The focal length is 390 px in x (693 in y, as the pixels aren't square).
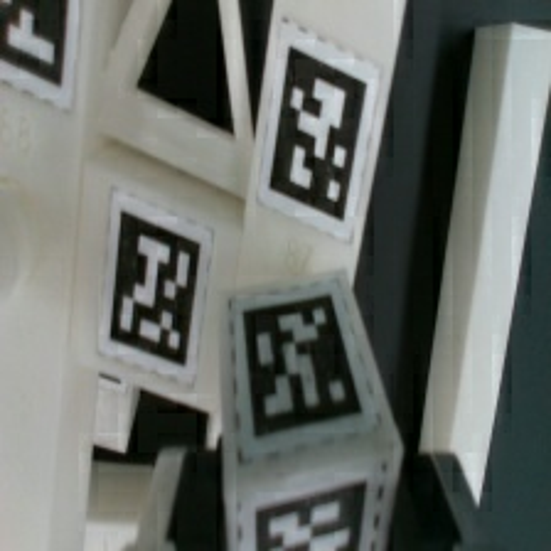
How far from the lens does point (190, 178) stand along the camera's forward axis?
10.3 cm

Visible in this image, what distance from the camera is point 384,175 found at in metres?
0.197

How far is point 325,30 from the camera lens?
0.093m

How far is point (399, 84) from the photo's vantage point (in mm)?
190

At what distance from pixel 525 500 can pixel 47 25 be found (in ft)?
0.883

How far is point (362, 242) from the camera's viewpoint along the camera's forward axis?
0.202m

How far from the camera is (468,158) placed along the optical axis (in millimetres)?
189

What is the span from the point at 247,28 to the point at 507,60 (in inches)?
4.50

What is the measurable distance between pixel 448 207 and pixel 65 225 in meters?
0.176

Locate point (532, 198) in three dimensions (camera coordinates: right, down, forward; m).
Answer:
(0.132, -0.022, 0.204)

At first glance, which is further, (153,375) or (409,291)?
(409,291)

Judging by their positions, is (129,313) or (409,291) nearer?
(129,313)

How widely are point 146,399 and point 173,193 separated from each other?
0.425 ft

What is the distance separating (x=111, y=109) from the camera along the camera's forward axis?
10.0 centimetres

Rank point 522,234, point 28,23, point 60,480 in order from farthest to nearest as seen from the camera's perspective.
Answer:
1. point 522,234
2. point 60,480
3. point 28,23

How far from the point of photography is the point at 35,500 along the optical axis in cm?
10.6

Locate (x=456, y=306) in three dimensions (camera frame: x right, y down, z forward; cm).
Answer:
(8.7, 1.0, 19.3)

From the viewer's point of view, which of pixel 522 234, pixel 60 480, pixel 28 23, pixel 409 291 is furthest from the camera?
pixel 409 291

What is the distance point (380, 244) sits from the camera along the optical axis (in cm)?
20.3

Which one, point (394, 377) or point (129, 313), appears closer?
point (129, 313)

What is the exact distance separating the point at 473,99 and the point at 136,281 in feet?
0.537

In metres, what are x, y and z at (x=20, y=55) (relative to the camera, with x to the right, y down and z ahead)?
(-0.060, -0.028, 0.089)
